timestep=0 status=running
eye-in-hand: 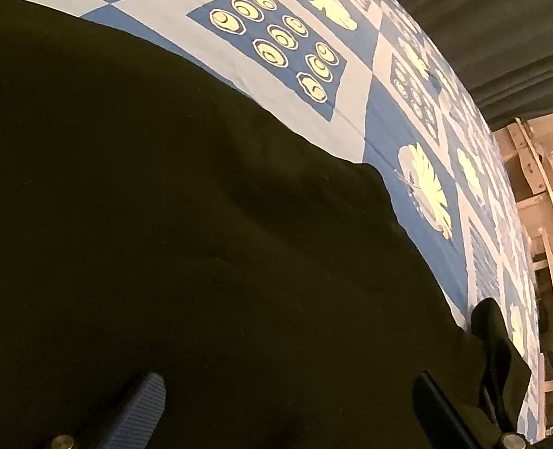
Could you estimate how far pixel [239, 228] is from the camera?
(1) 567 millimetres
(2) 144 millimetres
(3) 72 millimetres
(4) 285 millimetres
2
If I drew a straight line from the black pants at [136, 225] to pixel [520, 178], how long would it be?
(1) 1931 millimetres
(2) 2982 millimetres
2
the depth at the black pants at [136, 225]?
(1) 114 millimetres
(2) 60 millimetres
1
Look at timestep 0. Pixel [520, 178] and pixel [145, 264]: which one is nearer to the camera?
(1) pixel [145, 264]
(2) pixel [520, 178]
1
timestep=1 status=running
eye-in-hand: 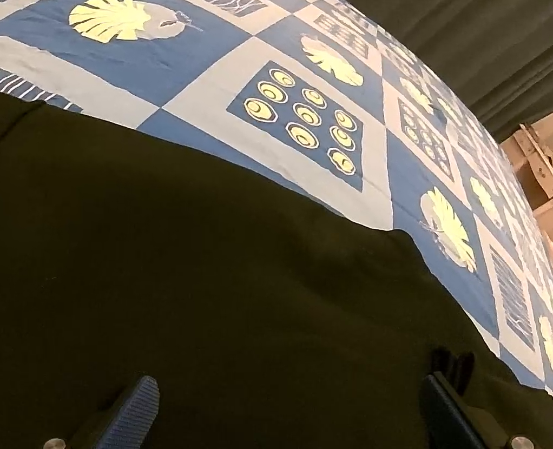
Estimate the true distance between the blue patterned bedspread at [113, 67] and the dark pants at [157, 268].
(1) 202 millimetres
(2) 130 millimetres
1
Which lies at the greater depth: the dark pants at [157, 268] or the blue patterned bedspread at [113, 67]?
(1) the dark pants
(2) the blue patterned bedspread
2
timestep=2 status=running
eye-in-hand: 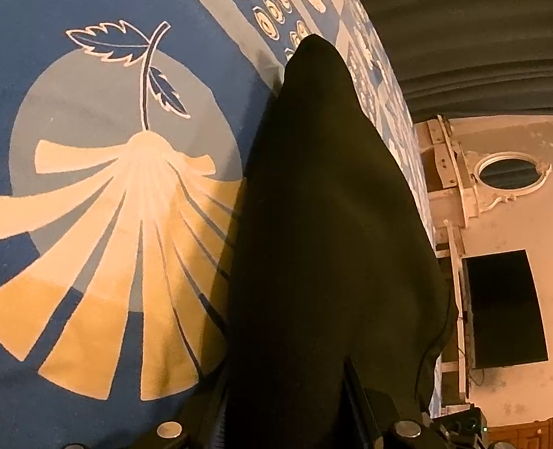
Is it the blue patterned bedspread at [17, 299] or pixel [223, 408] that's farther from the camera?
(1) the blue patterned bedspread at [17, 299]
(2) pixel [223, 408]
2
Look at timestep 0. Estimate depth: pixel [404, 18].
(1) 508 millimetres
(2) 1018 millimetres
2
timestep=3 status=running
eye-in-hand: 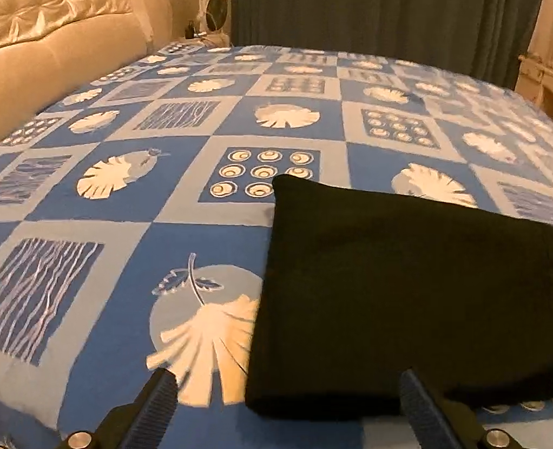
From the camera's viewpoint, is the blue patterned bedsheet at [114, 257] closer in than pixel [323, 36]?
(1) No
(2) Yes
2
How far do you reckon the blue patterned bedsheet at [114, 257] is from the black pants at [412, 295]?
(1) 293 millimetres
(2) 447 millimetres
1
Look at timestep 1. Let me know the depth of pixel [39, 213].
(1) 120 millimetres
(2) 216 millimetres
1
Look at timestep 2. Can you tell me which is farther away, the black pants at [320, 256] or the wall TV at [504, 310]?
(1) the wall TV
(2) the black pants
1
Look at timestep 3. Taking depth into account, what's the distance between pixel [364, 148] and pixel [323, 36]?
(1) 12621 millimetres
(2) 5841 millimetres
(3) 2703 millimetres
3
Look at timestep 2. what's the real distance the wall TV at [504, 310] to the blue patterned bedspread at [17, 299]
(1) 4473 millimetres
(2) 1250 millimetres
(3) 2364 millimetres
3
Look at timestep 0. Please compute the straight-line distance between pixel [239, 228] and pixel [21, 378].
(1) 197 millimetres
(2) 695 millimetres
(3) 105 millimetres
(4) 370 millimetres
3
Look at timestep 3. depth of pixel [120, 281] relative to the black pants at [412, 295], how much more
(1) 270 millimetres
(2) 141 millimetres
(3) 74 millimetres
3
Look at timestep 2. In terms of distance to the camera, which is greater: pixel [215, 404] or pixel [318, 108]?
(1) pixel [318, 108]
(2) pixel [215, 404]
1
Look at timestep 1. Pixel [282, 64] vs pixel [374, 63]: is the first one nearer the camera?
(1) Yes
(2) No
1
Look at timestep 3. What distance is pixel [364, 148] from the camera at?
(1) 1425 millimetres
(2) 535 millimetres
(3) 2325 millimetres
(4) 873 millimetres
2
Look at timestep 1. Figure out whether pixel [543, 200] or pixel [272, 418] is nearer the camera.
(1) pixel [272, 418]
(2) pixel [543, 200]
1
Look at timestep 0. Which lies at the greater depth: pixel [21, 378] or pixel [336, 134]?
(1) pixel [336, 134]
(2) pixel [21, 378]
1
